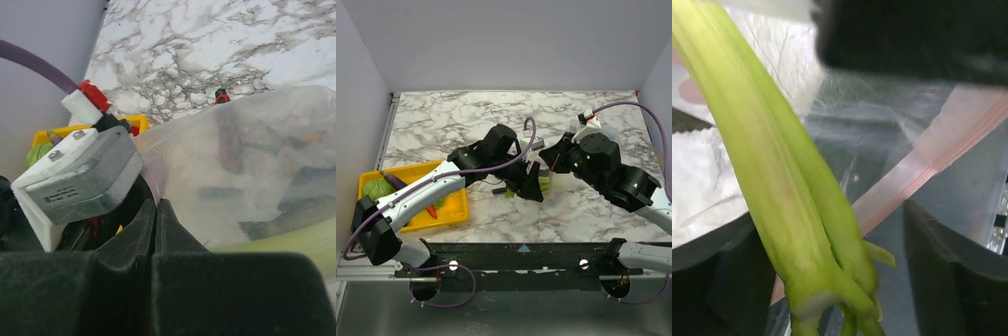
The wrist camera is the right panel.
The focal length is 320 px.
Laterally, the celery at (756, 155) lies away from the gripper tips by 0.023 metres to the left.
